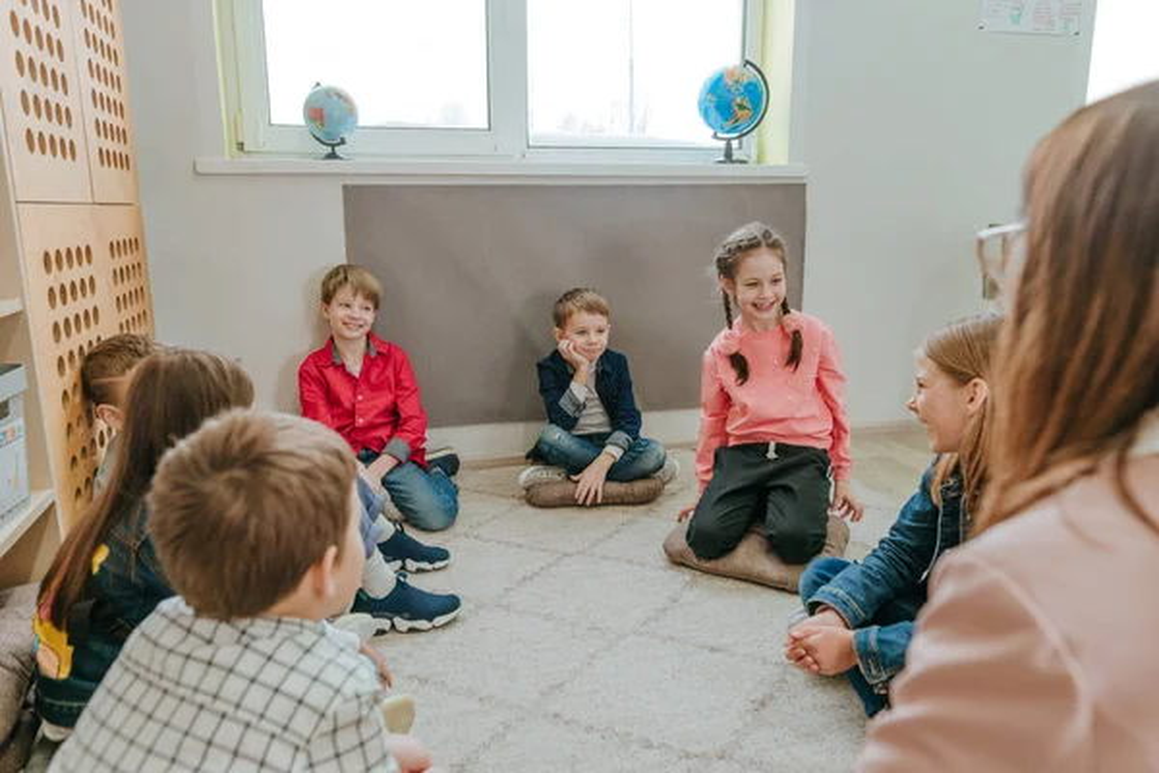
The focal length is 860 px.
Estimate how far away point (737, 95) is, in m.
2.58
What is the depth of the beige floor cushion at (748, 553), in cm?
182.8
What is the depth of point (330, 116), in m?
2.36
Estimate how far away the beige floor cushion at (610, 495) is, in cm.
227.0
